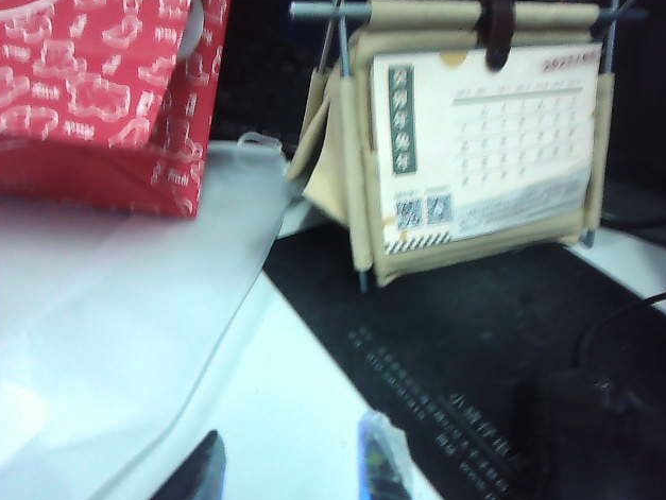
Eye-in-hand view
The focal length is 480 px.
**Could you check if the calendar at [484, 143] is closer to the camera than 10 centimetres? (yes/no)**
No

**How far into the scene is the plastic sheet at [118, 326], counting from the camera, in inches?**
10.1 inches from the camera.

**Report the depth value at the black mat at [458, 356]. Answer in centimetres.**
About 26.3 centimetres.

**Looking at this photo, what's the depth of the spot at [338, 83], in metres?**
It's about 0.274 metres away.

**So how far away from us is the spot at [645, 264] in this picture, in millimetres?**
About 347 millimetres from the camera.

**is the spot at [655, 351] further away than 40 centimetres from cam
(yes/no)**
No

